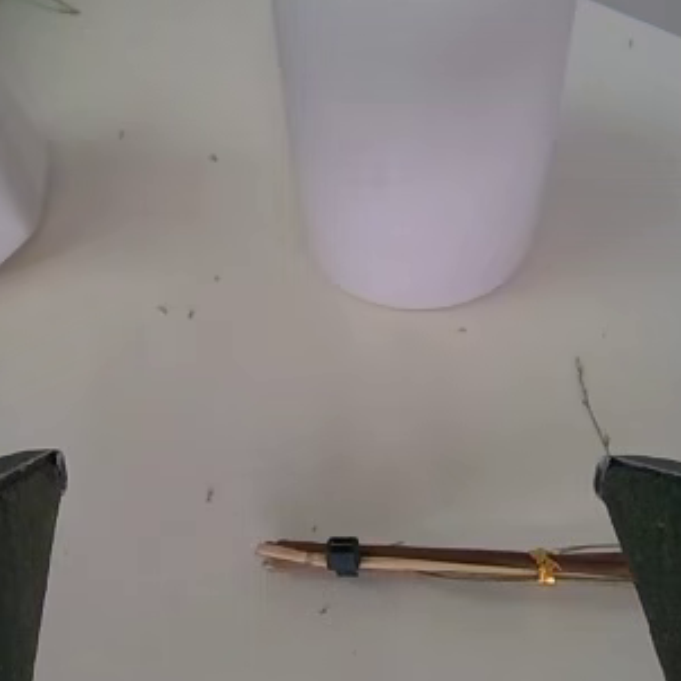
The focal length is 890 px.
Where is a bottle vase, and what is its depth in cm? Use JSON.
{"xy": [425, 64], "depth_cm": 20.7}
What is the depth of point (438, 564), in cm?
22.3
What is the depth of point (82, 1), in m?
0.408
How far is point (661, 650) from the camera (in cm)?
9.0
